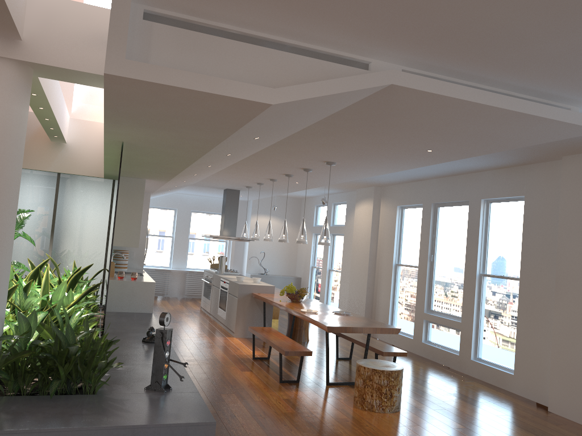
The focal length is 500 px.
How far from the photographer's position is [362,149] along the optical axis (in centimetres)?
508

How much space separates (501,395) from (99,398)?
445cm

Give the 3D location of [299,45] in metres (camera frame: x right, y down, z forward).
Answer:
(0.05, -1.02, 2.99)

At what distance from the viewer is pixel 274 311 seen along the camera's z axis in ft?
33.0

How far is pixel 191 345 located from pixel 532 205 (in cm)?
475

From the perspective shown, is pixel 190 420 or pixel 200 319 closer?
pixel 190 420

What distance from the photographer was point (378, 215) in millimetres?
9220

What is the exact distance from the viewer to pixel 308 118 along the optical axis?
3786 millimetres

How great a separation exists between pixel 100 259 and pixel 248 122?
204 inches

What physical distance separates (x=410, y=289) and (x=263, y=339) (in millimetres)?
3150

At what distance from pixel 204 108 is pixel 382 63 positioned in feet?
3.78

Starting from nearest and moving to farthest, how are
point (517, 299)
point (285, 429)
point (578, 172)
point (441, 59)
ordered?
point (441, 59), point (285, 429), point (578, 172), point (517, 299)

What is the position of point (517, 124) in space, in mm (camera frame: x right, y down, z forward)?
(1653, -686, 3678)

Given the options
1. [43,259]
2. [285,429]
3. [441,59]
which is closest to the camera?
[441,59]

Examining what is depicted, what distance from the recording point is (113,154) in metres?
5.12

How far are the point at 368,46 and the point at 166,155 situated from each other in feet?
8.48

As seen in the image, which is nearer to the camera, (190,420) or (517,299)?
(190,420)

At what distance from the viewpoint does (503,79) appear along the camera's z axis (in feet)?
10.9

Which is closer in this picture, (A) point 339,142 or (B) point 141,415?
(B) point 141,415

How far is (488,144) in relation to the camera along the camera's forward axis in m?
4.39

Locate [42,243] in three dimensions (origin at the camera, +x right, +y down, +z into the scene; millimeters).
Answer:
(-3608, 375, 7314)

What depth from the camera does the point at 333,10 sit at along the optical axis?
2.55 metres

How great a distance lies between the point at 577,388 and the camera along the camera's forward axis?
500 cm
